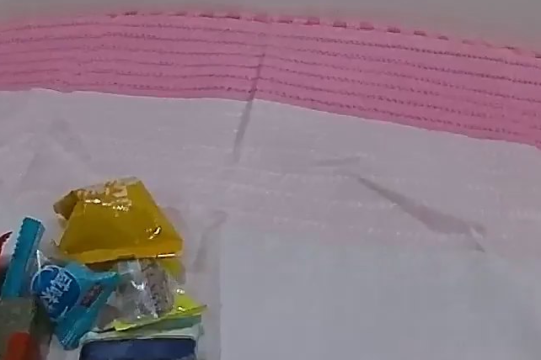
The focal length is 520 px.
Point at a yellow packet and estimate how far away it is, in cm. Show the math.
Location: (115, 221)
Edges: (64, 224), (166, 216)
Size in the image = sqrt((166 - 64)^2 + (224 - 216)^2) = 102 px
Real size ≈ 4.8 cm
Distance = focal length * real size / size in the image = 520 * 4.8 / 102 = 24.5 cm
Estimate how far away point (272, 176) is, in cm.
27.8
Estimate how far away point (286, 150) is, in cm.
29.1
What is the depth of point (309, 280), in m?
0.23
